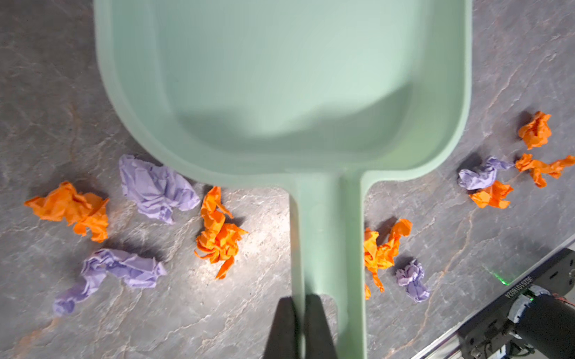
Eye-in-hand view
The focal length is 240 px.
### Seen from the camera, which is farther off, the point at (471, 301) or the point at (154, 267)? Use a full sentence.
Looking at the point at (471, 301) and the point at (154, 267), the one further back is the point at (471, 301).

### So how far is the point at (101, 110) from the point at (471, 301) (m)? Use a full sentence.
The point at (101, 110) and the point at (471, 301) are 0.397 metres apart.

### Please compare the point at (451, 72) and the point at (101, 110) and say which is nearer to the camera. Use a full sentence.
The point at (451, 72) and the point at (101, 110) differ in depth, and the closer of them is the point at (451, 72).

